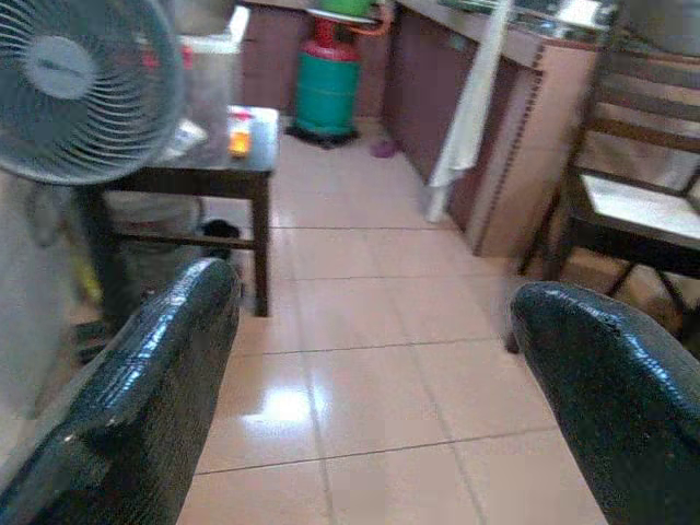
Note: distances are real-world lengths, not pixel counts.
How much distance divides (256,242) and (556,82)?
901 mm

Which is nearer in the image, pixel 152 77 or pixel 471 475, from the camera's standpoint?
pixel 152 77

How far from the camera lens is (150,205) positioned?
93.6 centimetres

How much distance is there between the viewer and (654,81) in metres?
1.115

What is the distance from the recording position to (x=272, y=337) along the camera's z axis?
1086 mm

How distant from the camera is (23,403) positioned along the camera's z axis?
2.593 feet

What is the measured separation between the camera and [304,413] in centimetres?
93.7

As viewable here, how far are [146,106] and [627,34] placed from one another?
1147mm

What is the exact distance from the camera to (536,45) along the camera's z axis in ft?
3.767

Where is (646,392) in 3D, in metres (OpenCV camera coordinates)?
(0.042, 0.019, 0.064)

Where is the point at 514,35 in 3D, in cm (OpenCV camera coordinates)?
(44.8, -63.1, 123.3)

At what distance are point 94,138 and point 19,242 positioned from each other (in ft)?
1.463

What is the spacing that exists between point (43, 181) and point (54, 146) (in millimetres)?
39

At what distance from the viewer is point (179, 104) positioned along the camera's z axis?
51.2 centimetres

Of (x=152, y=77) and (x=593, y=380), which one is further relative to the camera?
(x=152, y=77)

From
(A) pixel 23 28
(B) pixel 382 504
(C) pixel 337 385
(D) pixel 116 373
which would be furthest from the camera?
(C) pixel 337 385

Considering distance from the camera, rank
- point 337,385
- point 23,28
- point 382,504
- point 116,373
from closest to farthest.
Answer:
point 116,373, point 23,28, point 382,504, point 337,385

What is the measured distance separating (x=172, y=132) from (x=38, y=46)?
142mm

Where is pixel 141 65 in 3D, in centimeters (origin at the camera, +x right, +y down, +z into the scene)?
(-23.2, -21.5, 48.2)

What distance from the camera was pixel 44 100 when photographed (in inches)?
17.80

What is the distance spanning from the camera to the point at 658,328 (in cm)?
7.2

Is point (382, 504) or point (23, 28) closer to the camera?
point (23, 28)

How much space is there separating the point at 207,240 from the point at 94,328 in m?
0.317
